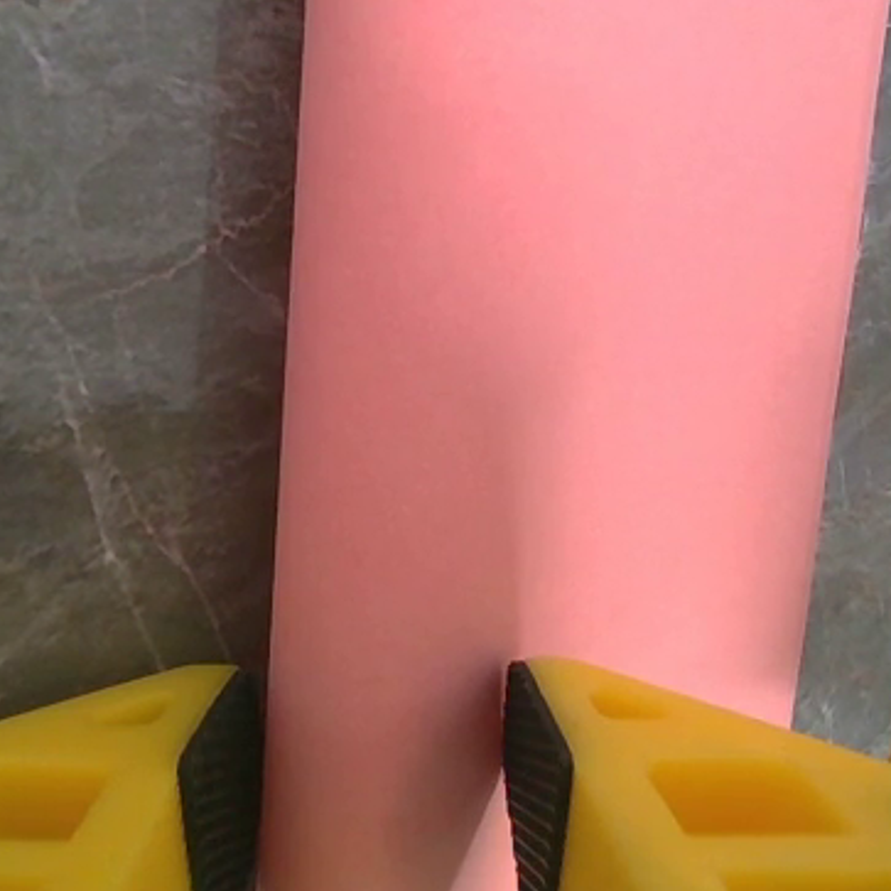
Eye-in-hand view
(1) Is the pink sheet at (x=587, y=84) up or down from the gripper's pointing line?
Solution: Up.
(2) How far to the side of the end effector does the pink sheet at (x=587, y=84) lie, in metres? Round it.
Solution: 0.02 metres right.
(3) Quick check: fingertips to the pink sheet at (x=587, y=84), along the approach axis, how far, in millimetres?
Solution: 29 millimetres.
